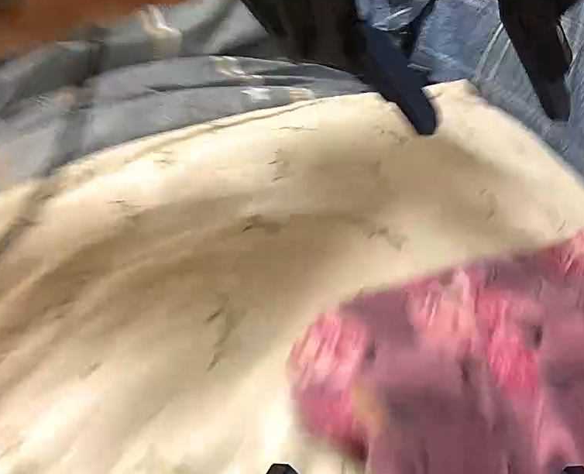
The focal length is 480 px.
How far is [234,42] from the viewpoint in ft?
1.14

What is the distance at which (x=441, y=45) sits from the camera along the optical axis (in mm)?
377

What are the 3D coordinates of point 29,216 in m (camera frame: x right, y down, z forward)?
(-0.117, -0.015, 0.188)

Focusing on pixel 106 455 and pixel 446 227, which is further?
pixel 446 227

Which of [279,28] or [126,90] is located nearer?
[279,28]

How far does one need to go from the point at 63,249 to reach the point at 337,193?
11.7 cm

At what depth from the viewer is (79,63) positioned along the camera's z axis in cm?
29.3

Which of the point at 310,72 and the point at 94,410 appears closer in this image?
the point at 94,410

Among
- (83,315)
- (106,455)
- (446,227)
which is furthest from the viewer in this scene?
(446,227)

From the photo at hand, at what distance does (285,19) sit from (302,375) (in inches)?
4.54

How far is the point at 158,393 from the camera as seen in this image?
0.12m

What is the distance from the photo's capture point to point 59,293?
15.3cm

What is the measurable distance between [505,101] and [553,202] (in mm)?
135

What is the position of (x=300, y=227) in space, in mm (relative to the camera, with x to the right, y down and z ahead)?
(3, -4, 187)

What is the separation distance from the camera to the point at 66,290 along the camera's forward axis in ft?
0.51

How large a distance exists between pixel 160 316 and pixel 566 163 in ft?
0.99

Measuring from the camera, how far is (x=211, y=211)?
0.631 feet

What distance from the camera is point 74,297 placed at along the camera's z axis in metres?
0.15

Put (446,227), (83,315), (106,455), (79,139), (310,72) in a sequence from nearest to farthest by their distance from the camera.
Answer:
(106,455) < (83,315) < (446,227) < (79,139) < (310,72)

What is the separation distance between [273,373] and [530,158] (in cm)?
24.3

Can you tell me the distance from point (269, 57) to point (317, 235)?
22.2cm

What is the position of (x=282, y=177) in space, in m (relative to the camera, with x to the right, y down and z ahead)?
(-0.005, -0.027, 0.215)

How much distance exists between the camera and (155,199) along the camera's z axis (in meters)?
0.20
